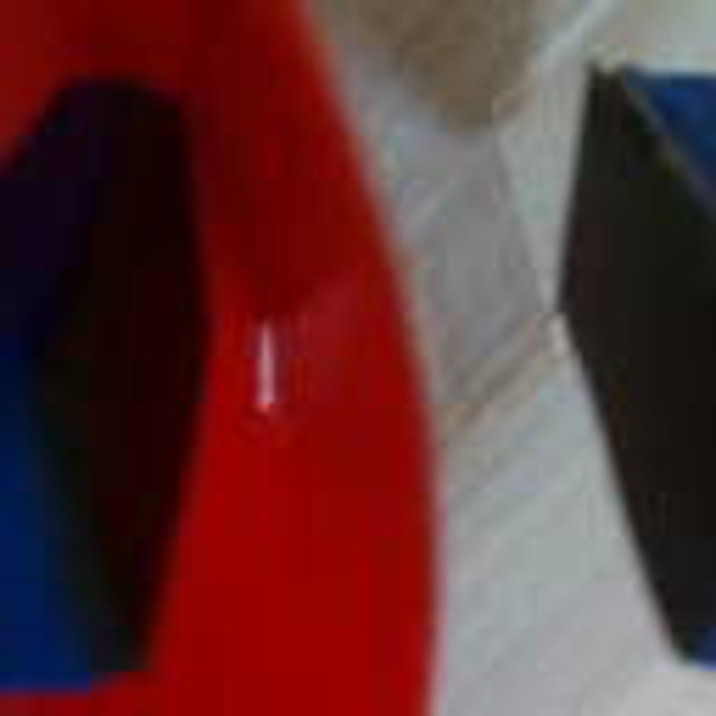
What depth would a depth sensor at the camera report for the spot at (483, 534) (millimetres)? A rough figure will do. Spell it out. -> One hundred thirteen millimetres.
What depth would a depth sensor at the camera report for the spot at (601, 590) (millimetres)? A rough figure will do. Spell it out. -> One hundred twenty-five millimetres.
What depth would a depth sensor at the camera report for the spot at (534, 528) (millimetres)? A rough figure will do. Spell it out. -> One hundred fifteen millimetres.
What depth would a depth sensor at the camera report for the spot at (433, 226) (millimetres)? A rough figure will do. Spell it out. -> Ninety millimetres.
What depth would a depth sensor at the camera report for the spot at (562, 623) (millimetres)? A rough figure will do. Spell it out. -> One hundred twenty-six millimetres.
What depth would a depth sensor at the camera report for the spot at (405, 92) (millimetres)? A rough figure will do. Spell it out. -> Eighty-two millimetres.
